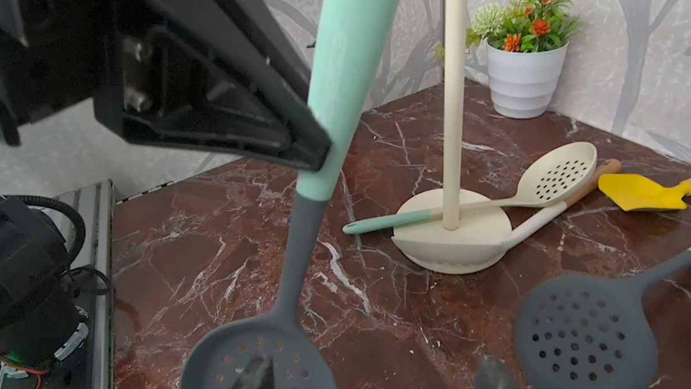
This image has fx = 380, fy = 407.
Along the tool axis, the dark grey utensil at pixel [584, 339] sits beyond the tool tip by 0.147 m.
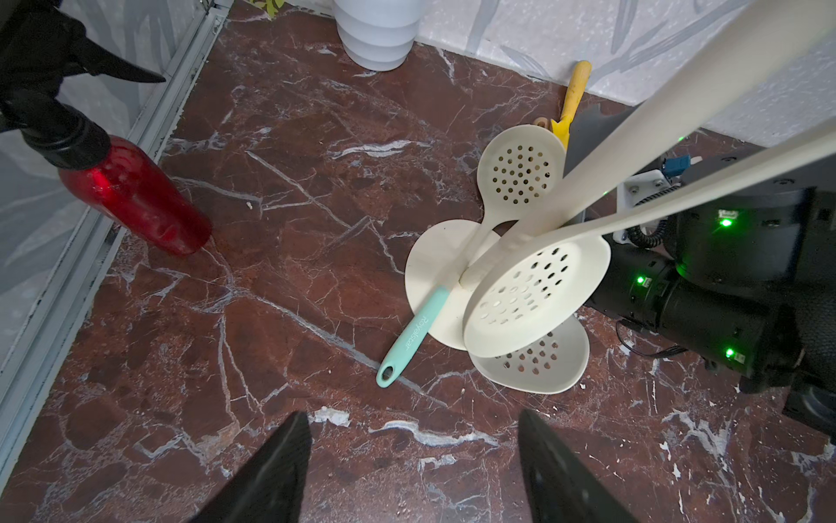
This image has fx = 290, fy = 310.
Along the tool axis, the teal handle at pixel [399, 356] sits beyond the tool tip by 0.144 m.
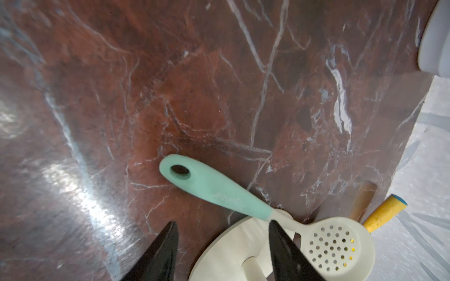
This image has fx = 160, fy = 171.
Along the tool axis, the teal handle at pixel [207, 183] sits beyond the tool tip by 0.021 m.
